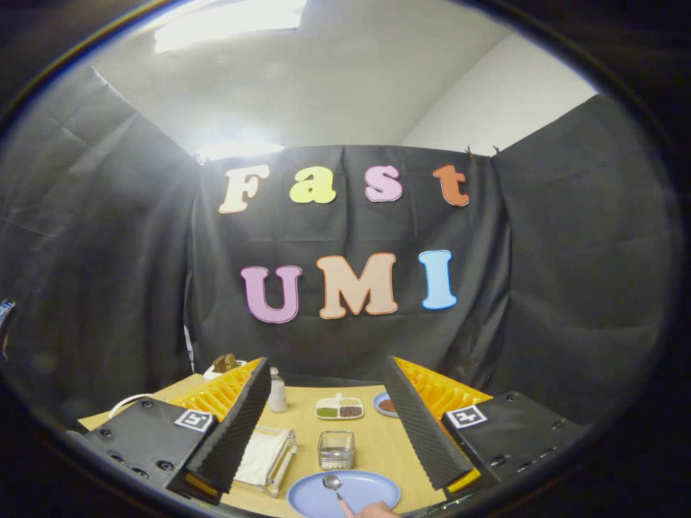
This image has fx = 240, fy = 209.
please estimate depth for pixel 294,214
Approximately 1122 millimeters.
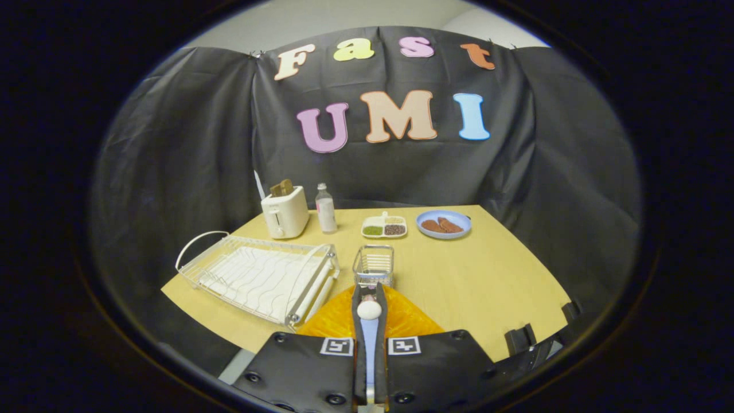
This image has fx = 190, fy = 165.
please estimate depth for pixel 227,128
Approximately 700 millimeters.
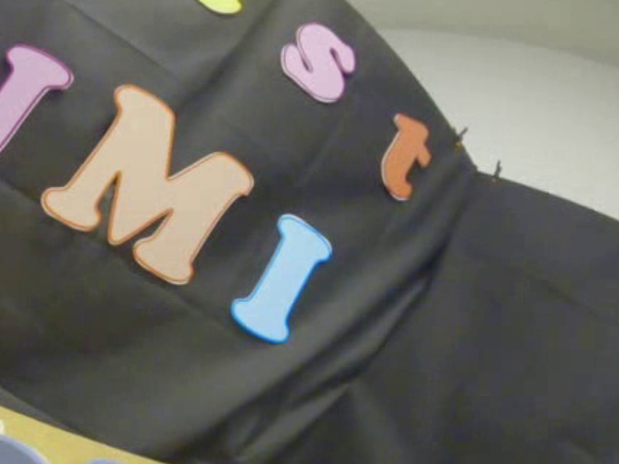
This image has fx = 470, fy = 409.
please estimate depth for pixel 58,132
Approximately 693 millimeters.
